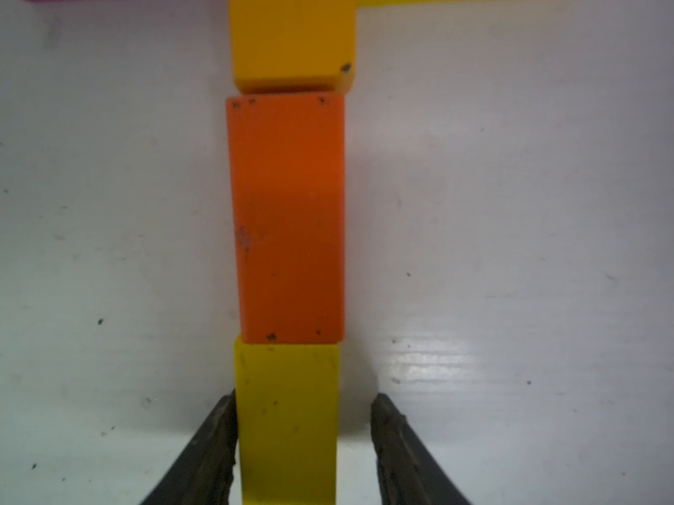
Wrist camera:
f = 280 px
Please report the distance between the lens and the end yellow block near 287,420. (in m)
0.084 meters.
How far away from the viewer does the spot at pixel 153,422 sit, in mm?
96 millimeters.
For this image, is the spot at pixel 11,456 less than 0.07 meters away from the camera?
No.
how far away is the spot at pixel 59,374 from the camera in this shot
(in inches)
3.5 inches.
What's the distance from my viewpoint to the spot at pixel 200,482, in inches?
2.5 inches.
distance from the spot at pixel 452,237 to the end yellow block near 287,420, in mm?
71 millimeters.
